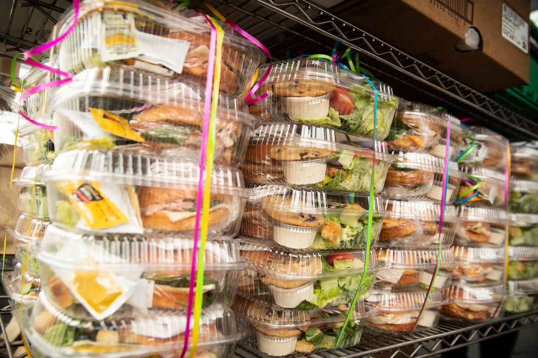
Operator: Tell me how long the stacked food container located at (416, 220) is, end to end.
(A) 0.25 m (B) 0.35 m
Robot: B
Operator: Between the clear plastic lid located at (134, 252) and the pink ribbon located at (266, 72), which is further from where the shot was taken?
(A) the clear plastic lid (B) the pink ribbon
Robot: B
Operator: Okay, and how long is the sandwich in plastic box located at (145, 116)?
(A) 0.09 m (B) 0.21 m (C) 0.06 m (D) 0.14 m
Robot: B
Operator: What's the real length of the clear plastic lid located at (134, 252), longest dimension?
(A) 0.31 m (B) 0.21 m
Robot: B
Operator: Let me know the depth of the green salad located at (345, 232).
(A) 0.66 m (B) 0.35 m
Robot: A
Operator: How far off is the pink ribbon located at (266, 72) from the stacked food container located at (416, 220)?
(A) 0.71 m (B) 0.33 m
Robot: B
